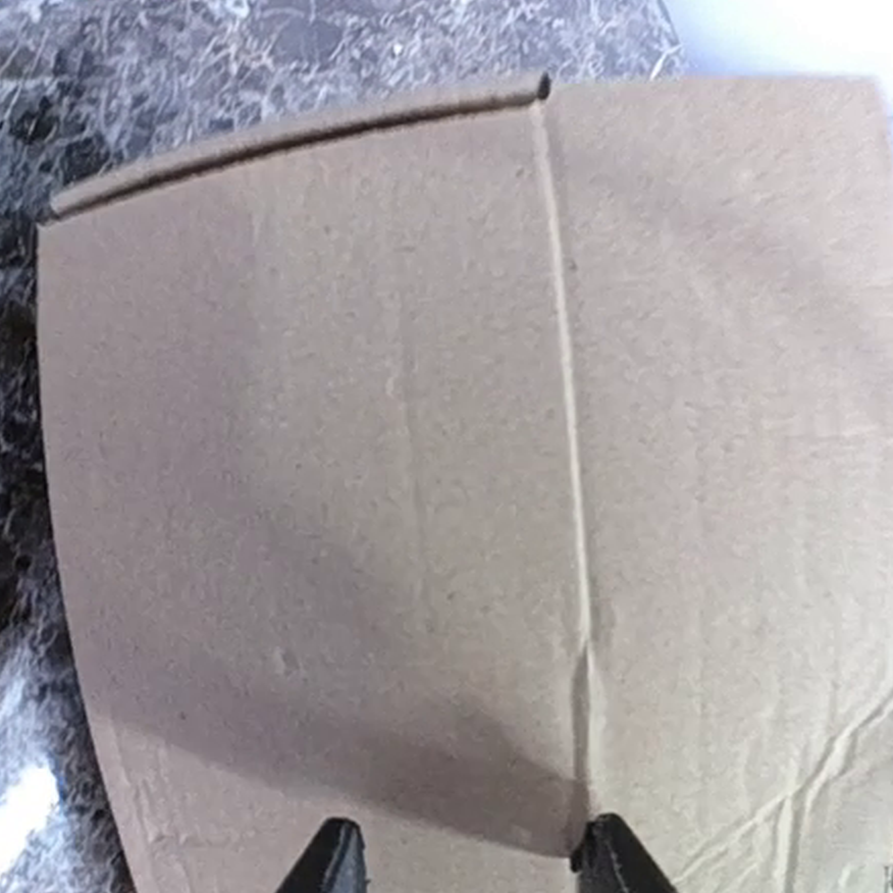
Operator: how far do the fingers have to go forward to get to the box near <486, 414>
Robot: 0.8 inches.
